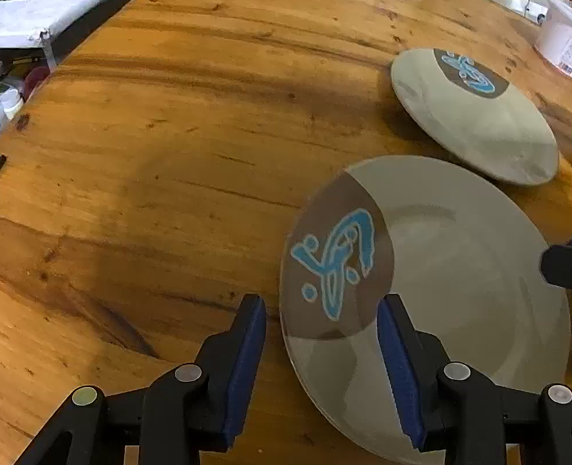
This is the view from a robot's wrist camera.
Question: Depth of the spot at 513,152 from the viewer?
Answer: 21.6 cm.

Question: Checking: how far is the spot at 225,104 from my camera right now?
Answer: 21.1 cm.

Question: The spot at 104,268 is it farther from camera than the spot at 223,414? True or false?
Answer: True.

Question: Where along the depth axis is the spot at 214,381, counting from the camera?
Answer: 7.3 cm.

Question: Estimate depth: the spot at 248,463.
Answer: 11.7 cm.

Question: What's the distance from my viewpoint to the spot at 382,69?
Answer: 25.6 cm.

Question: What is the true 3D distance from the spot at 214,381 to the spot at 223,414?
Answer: 0.9 cm.

